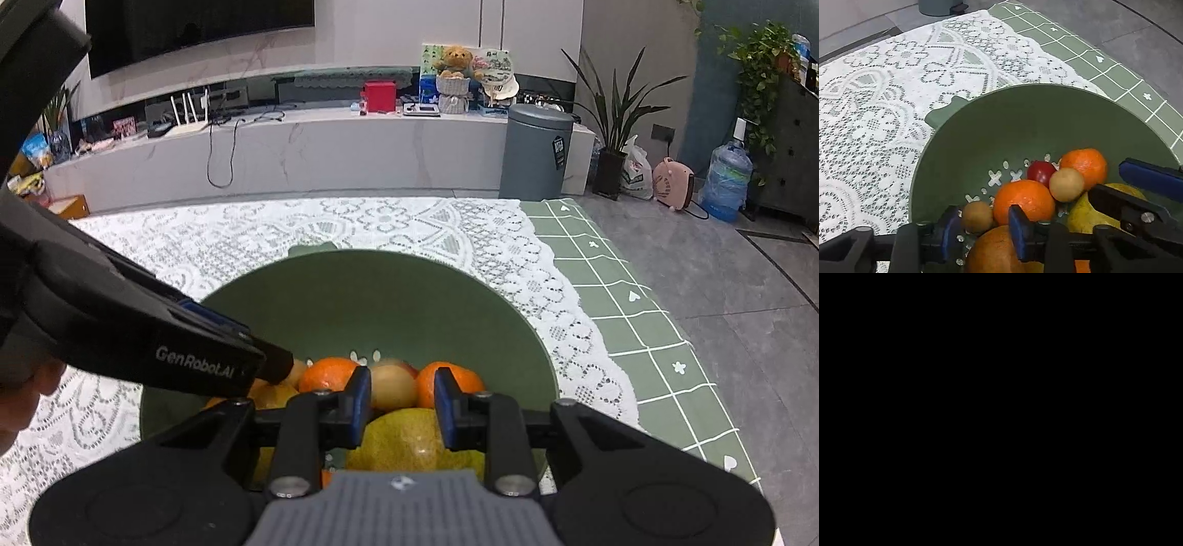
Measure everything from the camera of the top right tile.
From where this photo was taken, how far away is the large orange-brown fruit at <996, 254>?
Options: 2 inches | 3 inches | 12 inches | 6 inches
6 inches
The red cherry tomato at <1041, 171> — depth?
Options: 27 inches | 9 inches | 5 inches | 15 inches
9 inches
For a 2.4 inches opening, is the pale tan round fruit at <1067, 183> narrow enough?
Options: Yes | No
Yes
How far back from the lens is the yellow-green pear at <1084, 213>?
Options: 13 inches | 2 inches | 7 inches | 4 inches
7 inches
